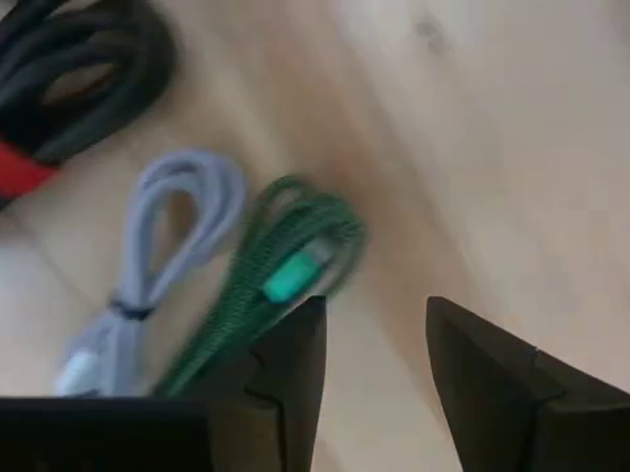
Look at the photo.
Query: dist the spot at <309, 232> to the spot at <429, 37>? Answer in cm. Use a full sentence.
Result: The vector from the spot at <309, 232> to the spot at <429, 37> has a length of 7.3 centimeters.
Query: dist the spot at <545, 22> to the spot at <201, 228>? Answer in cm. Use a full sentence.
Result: The vector from the spot at <545, 22> to the spot at <201, 228> has a length of 12.8 centimeters.
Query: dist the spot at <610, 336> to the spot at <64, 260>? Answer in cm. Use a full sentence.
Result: The vector from the spot at <610, 336> to the spot at <64, 260> has a length of 20.9 centimeters.
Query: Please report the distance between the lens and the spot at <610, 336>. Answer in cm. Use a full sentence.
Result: The camera sees the spot at <610, 336> at a depth of 16.2 centimeters.
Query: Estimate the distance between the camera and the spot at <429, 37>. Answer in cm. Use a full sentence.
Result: The estimated depth of the spot at <429, 37> from the camera is 13.1 centimeters.
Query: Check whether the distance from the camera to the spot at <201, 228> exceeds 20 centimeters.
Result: No.
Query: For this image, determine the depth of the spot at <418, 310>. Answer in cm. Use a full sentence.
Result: The distance between the lens and the spot at <418, 310> is 16.0 centimeters.
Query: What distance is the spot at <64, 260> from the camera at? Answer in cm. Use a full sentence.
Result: The picture puts the spot at <64, 260> at a depth of 15.6 centimeters.
